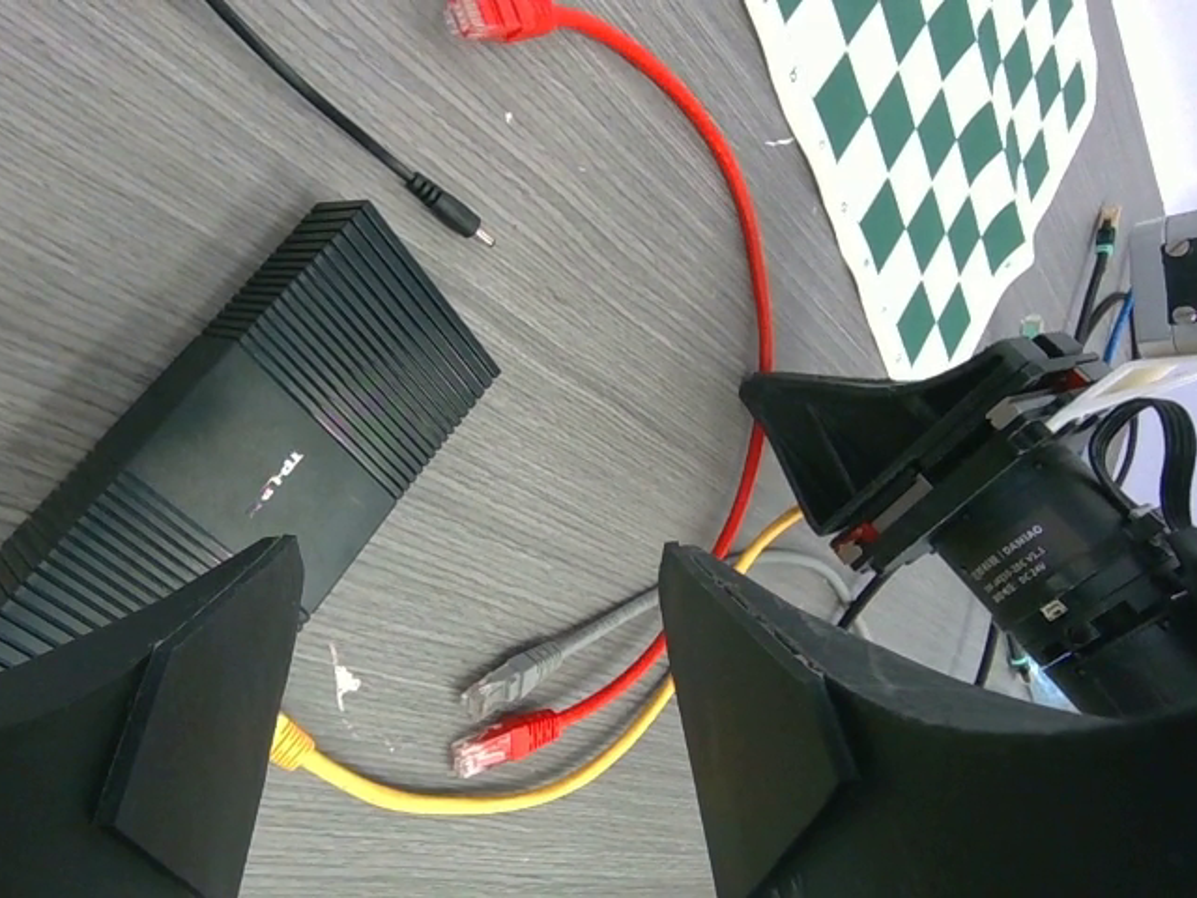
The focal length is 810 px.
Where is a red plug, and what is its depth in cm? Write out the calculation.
Pixel: (505, 743)
Edges: (455, 767), (559, 715)
Span in the image = √((559 − 455)² + (767 − 715)²) = 116 px
Real span ≈ 4.3 cm
Distance from the camera = focal length × real span / span in the image = 810 × 4.3 / 116 = 30.0 cm
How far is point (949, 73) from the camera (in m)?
0.442
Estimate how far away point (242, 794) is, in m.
0.115
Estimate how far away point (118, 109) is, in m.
0.189
